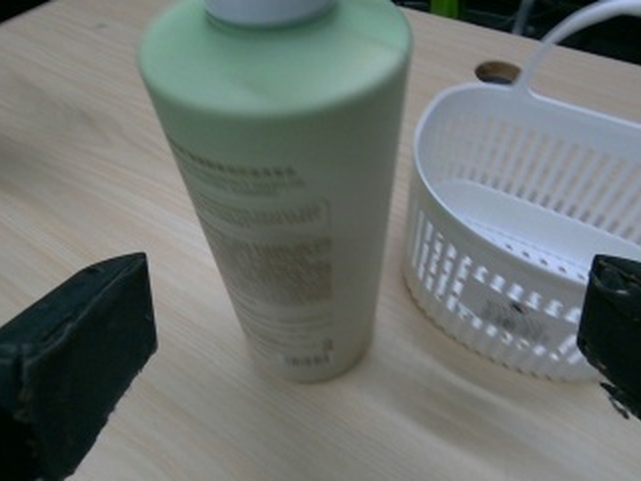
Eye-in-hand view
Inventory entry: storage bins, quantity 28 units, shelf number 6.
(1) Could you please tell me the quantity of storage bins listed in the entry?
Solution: 28 units.
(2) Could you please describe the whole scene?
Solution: A pale green bottle with printed text stands on a light wood-grain surface, next to a white perforated basket with a handle. Dark gripper fingers show at the left and right edges, and there is a round hole in the surface near the back. The image is slightly blurry, so the printed text can't be read clearly.
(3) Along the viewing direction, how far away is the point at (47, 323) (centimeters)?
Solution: 6 cm.
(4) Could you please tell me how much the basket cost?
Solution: Sorry, the photo can't show its price.
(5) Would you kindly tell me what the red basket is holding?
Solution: The basket is actually white, and it looks empty.
